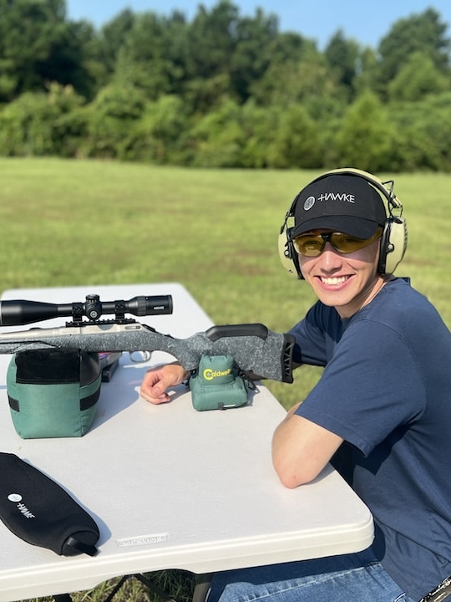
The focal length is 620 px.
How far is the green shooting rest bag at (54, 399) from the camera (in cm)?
184.2
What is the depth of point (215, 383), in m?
2.115
